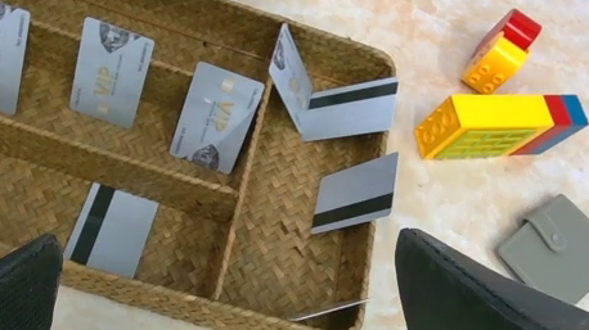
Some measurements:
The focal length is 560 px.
The grey card holder at pixel (557, 253) should sit in the middle of the final image. Trimming is not allowed, only adding canvas: which side, left or right? Return JSON. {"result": "right"}
If you had to point to where the grey card holder at pixel (557, 253) is, would you point left or right of centre? Return JSON. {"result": "right"}
